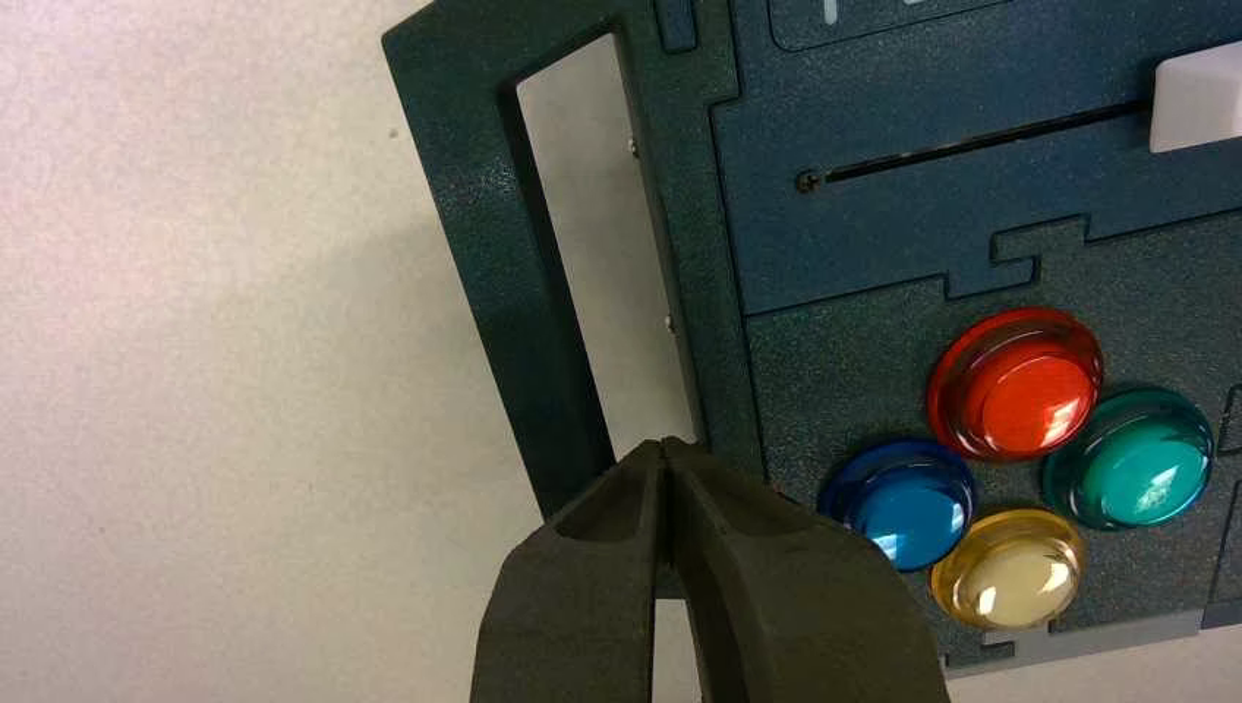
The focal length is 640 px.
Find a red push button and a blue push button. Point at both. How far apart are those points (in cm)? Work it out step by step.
Red push button: at (1015, 384), depth ≈ 11.0 cm
Blue push button: at (901, 501), depth ≈ 12.2 cm
Offset across the image ≈ 2.8 cm
Depth offset = 12.2 − 11.0 = 1.2 cm
Straight-line distance = √(offset across the image² + depth offset²) = √(2.8² + 1.2²) = 3.0 cm
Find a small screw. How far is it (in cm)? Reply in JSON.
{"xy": [807, 179], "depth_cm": 10.2}
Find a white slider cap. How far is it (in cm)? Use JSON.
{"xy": [1197, 100], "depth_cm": 9.0}
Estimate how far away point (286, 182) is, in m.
0.18
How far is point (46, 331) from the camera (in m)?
0.20
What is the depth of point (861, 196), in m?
0.10
